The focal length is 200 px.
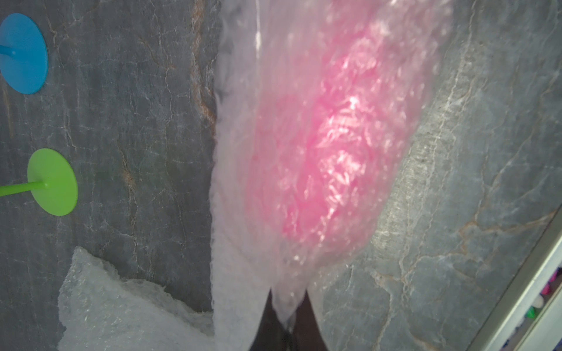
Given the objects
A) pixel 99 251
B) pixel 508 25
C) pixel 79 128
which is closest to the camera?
pixel 508 25

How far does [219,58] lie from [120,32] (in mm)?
101

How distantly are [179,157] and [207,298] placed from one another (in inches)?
5.50

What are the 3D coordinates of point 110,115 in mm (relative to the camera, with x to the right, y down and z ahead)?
(-172, -53, 196)

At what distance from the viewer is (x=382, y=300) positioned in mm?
167

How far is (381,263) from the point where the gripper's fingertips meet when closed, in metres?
0.11

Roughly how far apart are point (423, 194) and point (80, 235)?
35.8 cm

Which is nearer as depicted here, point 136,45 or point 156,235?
point 136,45

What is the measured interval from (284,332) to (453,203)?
0.15 m

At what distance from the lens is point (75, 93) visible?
0.20 meters

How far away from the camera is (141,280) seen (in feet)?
0.73

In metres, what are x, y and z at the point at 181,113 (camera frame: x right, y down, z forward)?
(-0.093, -0.051, 0.179)

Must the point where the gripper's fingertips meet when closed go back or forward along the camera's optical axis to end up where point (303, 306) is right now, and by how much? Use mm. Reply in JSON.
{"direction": "back", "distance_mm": 24}

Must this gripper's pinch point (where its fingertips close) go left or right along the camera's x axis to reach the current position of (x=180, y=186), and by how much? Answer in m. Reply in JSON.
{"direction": "left", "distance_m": 0.100}

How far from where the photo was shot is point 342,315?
0.580 feet

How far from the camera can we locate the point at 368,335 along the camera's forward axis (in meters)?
0.17

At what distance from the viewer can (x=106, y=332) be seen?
0.714 feet

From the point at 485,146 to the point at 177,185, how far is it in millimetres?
250

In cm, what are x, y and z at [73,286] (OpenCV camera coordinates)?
(-24.3, 12.3, 22.8)

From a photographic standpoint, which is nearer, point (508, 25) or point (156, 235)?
point (508, 25)

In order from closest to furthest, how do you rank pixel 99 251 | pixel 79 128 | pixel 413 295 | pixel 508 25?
1. pixel 508 25
2. pixel 413 295
3. pixel 79 128
4. pixel 99 251

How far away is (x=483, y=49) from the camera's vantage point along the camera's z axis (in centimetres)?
12.7

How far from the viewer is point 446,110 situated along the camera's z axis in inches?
5.36

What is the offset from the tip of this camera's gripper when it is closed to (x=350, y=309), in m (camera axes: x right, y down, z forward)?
(0.060, 0.062, 0.079)

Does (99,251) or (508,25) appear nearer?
(508,25)

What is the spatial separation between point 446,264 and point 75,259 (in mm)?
379

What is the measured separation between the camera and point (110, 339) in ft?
0.71
